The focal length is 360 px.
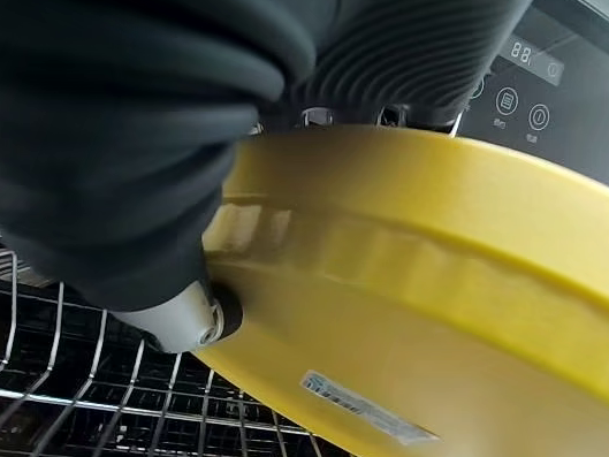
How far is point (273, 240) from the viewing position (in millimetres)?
84

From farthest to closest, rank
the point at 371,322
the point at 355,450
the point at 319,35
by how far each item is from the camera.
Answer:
the point at 355,450 → the point at 371,322 → the point at 319,35

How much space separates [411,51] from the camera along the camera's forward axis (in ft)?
0.235

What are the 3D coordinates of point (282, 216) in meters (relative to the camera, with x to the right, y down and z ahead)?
(-0.005, -0.002, 0.085)

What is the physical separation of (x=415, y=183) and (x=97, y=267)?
0.062m

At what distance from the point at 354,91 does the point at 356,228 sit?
1.26 inches

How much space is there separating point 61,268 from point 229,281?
1.70 inches

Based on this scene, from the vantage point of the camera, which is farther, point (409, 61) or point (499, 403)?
point (499, 403)

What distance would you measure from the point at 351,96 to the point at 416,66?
0.62 inches

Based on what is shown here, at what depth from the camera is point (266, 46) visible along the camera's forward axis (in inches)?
2.33

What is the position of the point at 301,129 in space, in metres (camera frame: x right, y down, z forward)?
(-0.001, -0.025, 0.097)

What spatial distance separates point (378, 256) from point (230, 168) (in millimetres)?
35

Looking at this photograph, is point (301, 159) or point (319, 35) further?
point (301, 159)

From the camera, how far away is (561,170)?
79 millimetres

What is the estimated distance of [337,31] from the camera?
0.068 m

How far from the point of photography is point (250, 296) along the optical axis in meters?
0.105

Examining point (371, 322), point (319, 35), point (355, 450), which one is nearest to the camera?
point (319, 35)

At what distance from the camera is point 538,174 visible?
77mm

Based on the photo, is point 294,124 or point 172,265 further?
point 294,124

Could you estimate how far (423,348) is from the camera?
3.40 inches

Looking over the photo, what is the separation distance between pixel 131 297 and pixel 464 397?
0.096 metres

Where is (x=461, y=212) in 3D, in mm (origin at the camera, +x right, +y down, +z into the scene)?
(31, -3, 72)

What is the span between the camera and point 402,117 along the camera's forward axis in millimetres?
102
